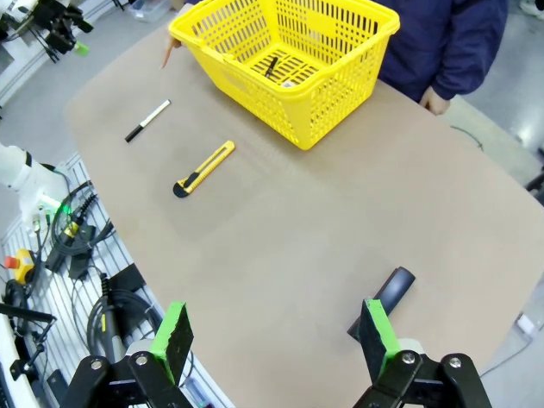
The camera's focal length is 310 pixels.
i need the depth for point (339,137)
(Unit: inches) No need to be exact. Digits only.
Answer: 22
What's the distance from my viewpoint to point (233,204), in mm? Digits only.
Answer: 537
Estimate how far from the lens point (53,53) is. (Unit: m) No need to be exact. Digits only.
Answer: 2.80
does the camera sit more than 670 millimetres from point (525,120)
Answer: yes
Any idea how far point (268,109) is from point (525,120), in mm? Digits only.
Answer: 1889
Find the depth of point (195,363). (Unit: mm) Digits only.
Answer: 565
